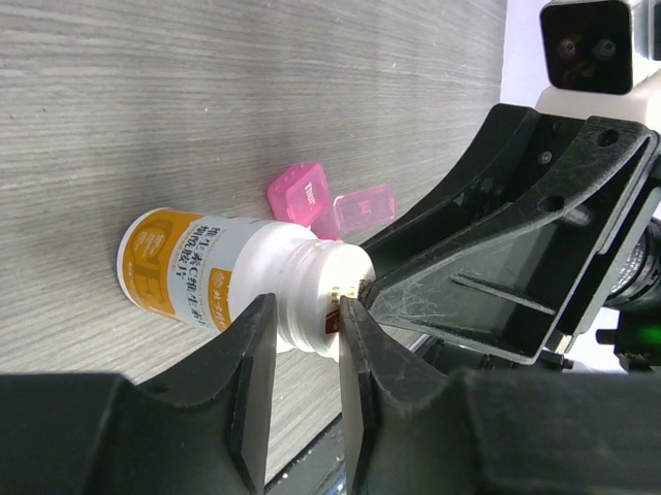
the spot at <409, 250> z distance from camera: 193 mm.
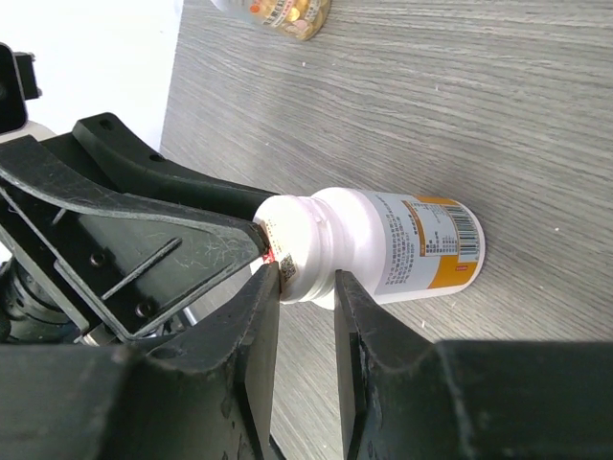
the spot at <272, 78> z distance from camera: 349 mm.
